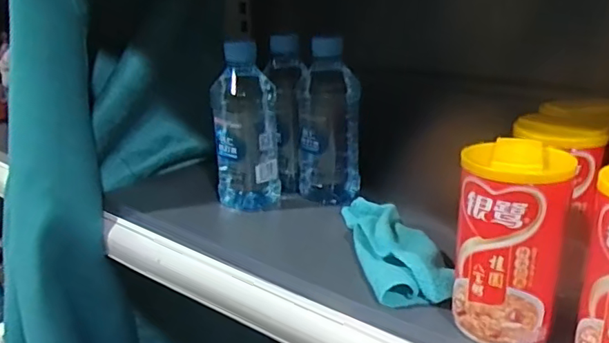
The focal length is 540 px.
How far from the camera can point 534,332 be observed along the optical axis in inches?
13.23

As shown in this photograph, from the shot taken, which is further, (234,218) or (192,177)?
(192,177)

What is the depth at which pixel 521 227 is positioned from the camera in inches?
12.37

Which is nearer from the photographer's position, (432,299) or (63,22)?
(432,299)

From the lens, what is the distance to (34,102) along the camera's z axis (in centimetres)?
53.1

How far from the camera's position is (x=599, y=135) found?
37.8 cm

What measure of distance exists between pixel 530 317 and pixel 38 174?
18.24 inches

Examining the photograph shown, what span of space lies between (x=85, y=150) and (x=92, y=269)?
128mm

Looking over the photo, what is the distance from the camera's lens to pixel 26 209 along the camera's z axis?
0.57 metres

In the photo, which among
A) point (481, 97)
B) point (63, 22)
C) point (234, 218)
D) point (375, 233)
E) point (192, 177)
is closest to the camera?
point (375, 233)

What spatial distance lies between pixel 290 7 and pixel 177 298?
17.07 inches

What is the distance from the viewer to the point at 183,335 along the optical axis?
0.80m

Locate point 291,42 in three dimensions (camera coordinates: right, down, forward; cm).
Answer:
(-1.5, -14.0, 59.2)

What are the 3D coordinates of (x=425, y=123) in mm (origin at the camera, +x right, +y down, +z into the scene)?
(204, -81, 917)

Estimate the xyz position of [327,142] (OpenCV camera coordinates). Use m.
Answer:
(0.024, -0.030, 0.575)

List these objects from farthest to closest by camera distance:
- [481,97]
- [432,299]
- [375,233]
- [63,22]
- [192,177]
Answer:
[481,97]
[192,177]
[63,22]
[375,233]
[432,299]

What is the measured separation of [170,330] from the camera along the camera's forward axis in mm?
781

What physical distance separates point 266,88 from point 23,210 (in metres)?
0.28

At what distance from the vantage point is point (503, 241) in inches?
12.75

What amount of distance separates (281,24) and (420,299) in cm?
48.8

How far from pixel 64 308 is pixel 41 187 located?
0.14m

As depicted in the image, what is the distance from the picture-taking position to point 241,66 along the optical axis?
0.55m

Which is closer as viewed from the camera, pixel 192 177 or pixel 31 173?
pixel 31 173
